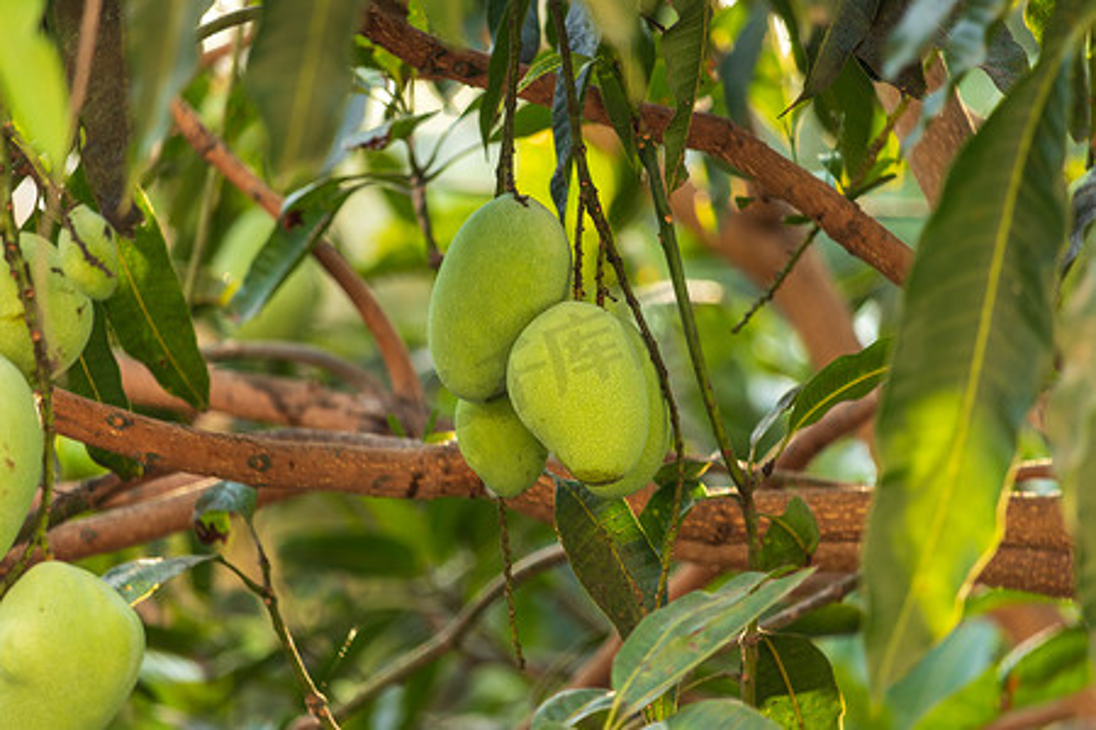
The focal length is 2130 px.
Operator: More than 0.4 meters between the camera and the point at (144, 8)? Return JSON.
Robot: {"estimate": true}
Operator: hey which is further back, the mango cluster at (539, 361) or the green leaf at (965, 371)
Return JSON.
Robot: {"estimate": "mango cluster"}
